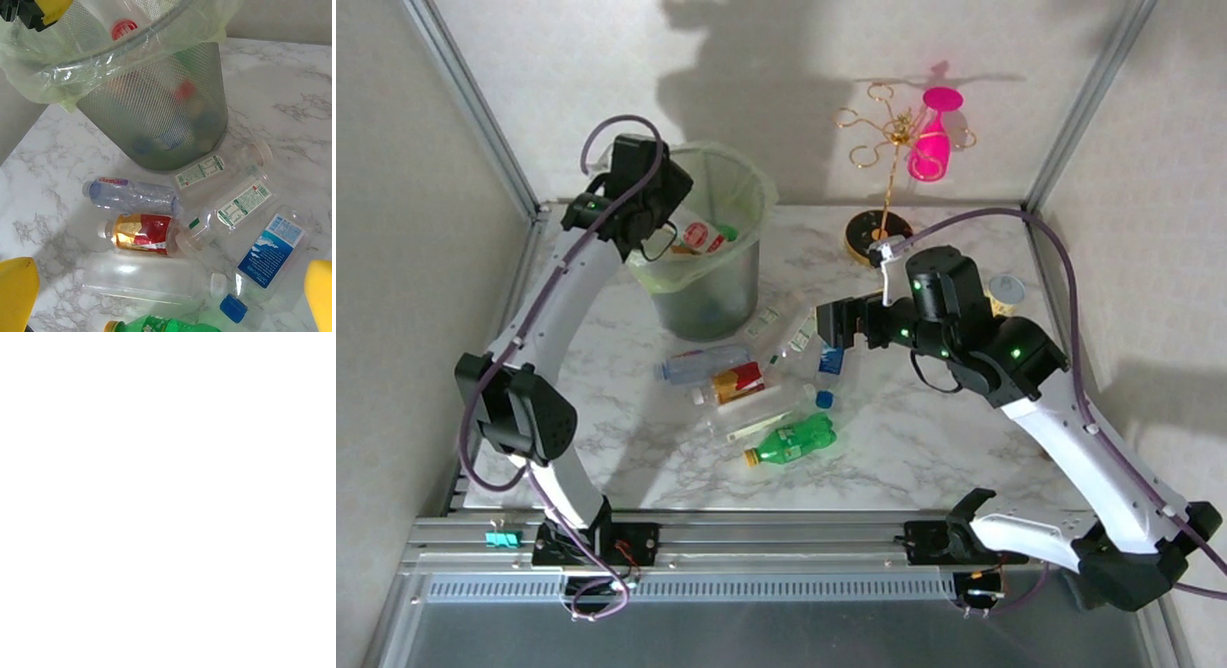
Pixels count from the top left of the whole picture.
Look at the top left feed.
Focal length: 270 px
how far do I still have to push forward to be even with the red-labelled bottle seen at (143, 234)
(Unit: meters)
About 0.252 m.
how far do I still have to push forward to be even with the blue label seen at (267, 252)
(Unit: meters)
About 0.195 m.
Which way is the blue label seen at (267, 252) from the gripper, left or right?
The answer is right.
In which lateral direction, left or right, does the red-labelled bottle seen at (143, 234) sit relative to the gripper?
From what I can see, left.
